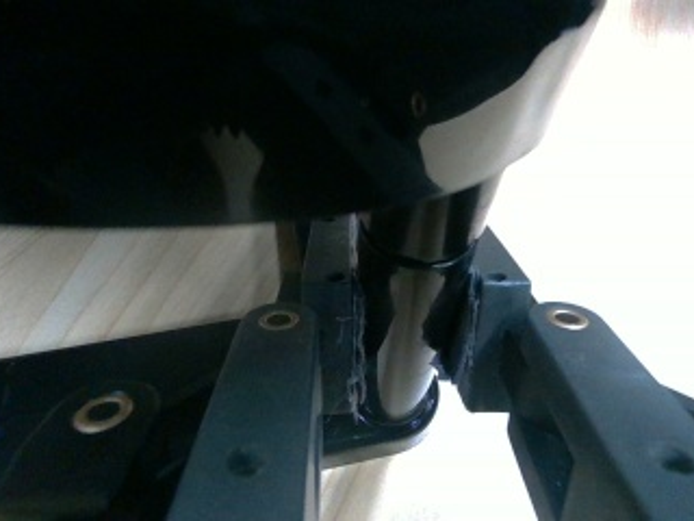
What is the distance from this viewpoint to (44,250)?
0.507ft

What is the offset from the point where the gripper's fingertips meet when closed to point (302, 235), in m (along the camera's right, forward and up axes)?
(-0.027, 0.033, 0.010)

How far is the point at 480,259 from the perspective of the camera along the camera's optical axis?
3.45 inches

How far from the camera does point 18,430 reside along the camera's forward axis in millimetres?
102

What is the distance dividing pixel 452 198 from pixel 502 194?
104 millimetres

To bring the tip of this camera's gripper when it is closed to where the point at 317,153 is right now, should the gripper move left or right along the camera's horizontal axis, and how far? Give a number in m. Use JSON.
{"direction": "left", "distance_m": 0.017}

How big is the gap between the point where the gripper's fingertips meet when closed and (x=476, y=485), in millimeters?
55

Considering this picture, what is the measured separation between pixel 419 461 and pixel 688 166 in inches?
5.89

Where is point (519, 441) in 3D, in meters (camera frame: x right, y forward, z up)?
(0.028, 0.076, -0.030)

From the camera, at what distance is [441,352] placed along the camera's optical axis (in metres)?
0.095

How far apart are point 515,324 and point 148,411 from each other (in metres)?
0.060

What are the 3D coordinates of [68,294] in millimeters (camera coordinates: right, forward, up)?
(-85, 145, -10)

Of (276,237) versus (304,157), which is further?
(276,237)

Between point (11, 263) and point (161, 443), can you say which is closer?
point (161, 443)

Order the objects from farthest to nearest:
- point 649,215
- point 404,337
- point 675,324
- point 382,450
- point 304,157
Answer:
point 649,215, point 675,324, point 382,450, point 404,337, point 304,157

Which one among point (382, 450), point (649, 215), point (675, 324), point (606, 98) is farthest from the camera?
point (606, 98)

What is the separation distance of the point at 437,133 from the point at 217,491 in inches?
1.74

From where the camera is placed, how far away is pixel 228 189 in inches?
2.11

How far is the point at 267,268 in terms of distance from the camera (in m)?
0.149

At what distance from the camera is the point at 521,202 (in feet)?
0.532

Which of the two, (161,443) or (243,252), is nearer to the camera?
(161,443)

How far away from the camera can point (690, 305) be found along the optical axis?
0.139 meters

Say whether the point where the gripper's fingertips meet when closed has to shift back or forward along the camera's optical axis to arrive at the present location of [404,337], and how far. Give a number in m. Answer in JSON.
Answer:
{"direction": "back", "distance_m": 0.023}

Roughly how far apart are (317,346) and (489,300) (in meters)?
0.031

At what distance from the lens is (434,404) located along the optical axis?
0.118 m

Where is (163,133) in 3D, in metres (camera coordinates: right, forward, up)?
(-0.019, 0.049, 0.013)
